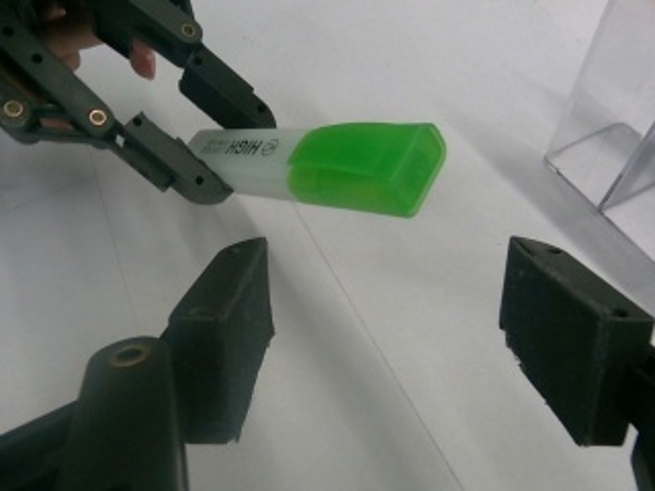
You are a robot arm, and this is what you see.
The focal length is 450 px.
### Which has the larger depth value, point 68,78 or point 437,377? Return JSON.
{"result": "point 437,377"}

### What depth would a depth sensor at the camera report for point 525,23? Use centimetres. Return JSON.
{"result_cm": 30.1}

### whether point 113,138 is farther from the viewer than point 310,156
Return JSON.
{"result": true}

### How far does point 610,72 lie from the point of view of this shot? Use centimetres. Return JSON.
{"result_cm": 17.4}

### Say the depth of point 561,279. Use centimetres. Return JSON.
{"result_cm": 7.8}

### Let me check the distance from point 525,23 to point 113,138. Use centimetres. Return JSON.
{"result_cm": 28.4}

### Checking: how far is point 561,279 from point 310,156? Use centimetres. Return JSON.
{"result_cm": 7.3}

